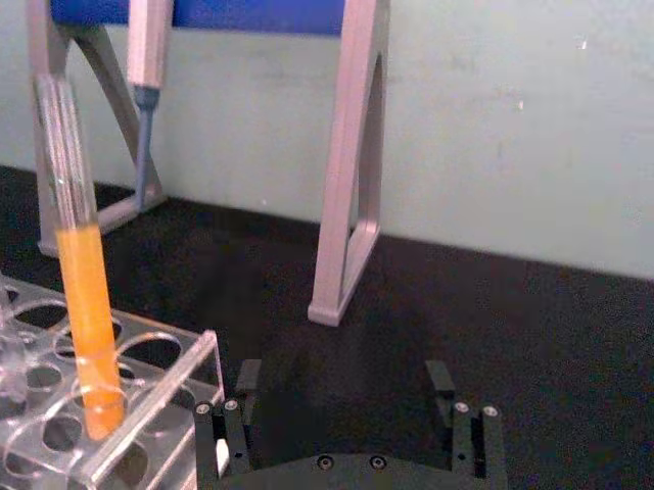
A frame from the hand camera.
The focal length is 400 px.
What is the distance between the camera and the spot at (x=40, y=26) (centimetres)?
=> From the viewpoint of this photo, the spot at (x=40, y=26) is 33.3 centimetres away.
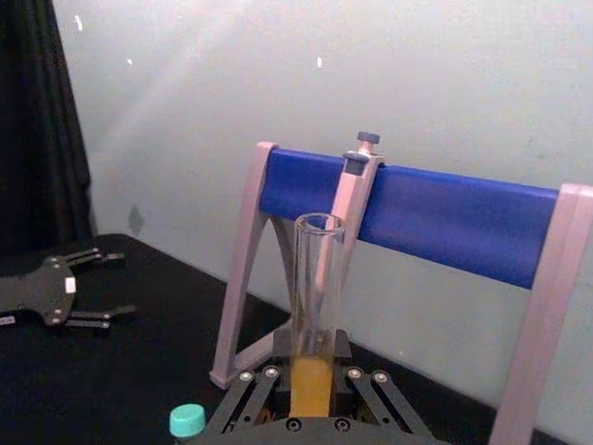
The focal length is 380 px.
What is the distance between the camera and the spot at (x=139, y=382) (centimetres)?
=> From the viewpoint of this photo, the spot at (x=139, y=382) is 42.8 centimetres away.
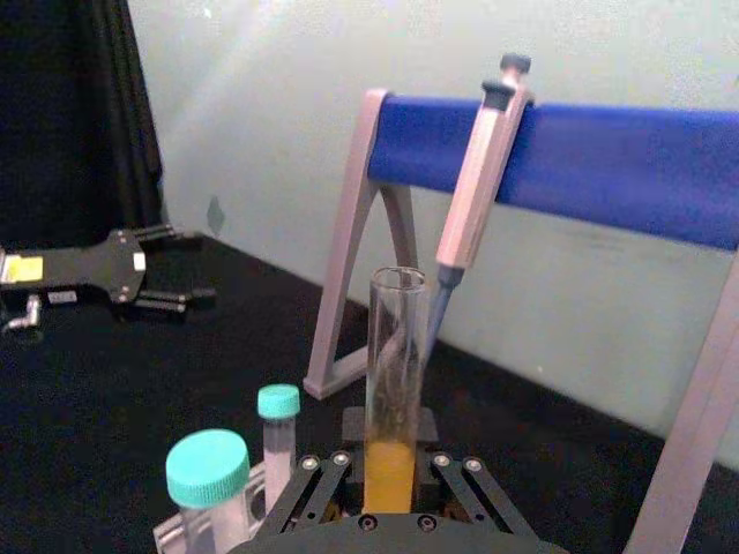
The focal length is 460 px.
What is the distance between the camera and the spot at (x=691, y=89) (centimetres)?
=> From the viewpoint of this photo, the spot at (x=691, y=89) is 32.1 centimetres away.
